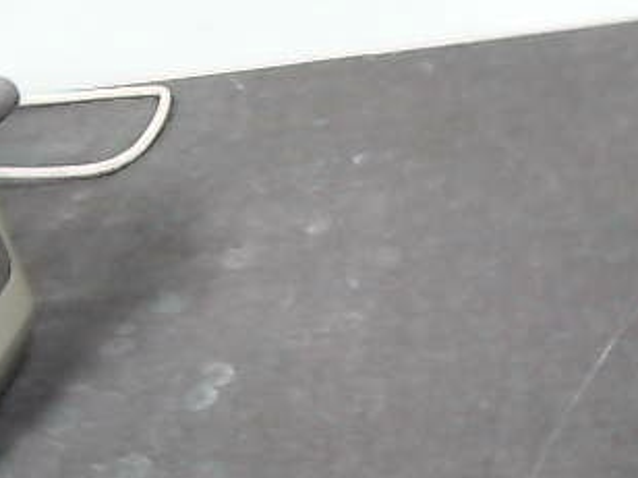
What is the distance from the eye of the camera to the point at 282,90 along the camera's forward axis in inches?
26.97

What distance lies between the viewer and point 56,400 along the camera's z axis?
0.382 meters

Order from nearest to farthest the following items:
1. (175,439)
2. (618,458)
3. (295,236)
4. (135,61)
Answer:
(618,458)
(175,439)
(295,236)
(135,61)

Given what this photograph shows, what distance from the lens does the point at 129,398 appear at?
37.5cm

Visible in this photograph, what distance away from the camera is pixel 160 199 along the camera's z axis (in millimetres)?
549

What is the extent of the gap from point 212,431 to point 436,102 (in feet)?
1.093

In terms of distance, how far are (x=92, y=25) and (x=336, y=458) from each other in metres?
0.513

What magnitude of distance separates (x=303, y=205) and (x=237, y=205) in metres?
0.038

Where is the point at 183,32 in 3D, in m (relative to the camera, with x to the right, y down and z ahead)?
(-0.102, -0.156, 0.735)

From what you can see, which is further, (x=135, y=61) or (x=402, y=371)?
(x=135, y=61)

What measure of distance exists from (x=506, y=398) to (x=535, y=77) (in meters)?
0.343

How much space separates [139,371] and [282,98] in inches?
12.76

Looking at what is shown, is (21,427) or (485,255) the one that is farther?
(485,255)

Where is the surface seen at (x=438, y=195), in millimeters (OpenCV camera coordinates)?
(63, -23, 493)

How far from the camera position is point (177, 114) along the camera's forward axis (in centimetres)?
67.6

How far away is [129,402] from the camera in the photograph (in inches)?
14.64

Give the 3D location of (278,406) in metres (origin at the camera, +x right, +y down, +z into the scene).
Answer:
(-0.015, 0.064, 0.352)

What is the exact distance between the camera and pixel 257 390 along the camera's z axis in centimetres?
36.4

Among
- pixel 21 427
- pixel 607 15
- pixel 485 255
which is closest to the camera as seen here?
pixel 21 427

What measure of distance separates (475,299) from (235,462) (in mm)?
131

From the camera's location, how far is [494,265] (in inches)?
16.51

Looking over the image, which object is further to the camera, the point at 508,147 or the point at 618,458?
the point at 508,147

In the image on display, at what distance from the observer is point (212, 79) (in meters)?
0.739
